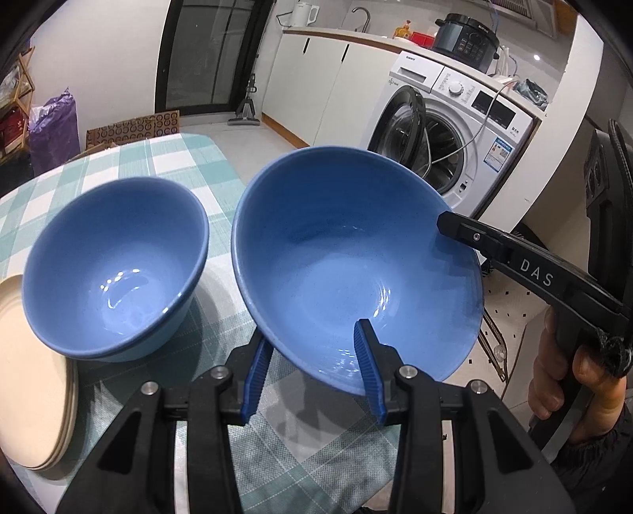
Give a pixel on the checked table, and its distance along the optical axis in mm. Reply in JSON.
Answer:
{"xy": [190, 166], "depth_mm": 367}

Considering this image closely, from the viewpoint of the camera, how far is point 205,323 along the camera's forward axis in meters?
0.21

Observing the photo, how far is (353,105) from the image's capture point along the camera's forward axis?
1.08m

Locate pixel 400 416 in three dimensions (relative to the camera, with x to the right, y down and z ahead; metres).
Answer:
(0.027, 0.048, 0.062)

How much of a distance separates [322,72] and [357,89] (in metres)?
0.33

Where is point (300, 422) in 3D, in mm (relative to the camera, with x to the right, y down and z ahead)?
(-12, 135, 173)

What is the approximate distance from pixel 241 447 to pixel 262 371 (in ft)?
0.40

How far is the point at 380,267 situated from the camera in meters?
0.20

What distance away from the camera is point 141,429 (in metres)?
0.04

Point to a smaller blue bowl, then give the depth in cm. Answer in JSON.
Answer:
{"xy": [115, 269], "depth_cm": 18.7}

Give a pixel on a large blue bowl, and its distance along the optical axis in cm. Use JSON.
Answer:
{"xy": [348, 257], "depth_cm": 20.2}

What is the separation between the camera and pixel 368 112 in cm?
102.6

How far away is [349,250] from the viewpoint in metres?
0.20

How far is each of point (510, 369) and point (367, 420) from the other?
1.16 metres

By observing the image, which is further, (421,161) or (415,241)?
(421,161)

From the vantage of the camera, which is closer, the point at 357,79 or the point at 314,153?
the point at 314,153

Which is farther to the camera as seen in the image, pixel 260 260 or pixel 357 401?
pixel 357 401

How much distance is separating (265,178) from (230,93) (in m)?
2.00

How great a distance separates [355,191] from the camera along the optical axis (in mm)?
190

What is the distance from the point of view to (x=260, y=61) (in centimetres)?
137.2
